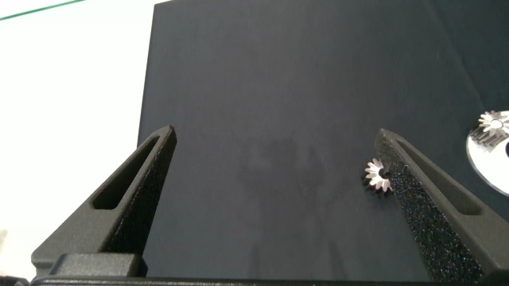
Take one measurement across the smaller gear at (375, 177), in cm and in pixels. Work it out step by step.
Physical span ≈ 4.1 cm
Edges: (370, 162), (381, 190)
Span in pixels = sqrt((381 - 370)^2 + (190 - 162)^2) = 30 px
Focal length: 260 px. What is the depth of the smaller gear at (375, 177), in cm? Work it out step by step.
Depth = focal length * physical span / span in pixels = 260 * 4.1 / 30 = 35.5 cm
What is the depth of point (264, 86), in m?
0.491
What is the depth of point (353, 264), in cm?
34.0
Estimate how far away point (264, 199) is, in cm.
39.9
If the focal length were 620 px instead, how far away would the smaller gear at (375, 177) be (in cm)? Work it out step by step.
Depth = focal length * physical span / span in pixels = 620 * 4.1 / 30 = 84.7 cm
